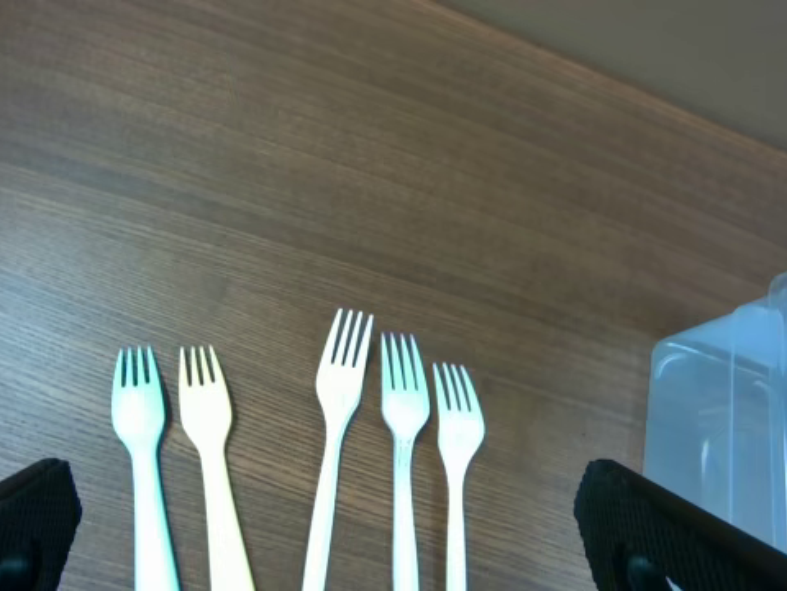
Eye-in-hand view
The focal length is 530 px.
**I need to line up with the container @ (751,388). How far sideways?**
21.5 centimetres to the right

**Along the line the hand is pointing, how far ahead of the fingertips does the container @ (751,388) lie?**
15.1 centimetres

**what's the side-to-side gap from the fingers to the white fork @ (343,361)**
0.7 centimetres to the right

**Forward distance along the approach axis, fingertips to the white fork @ (343,361)?**
19.2 centimetres

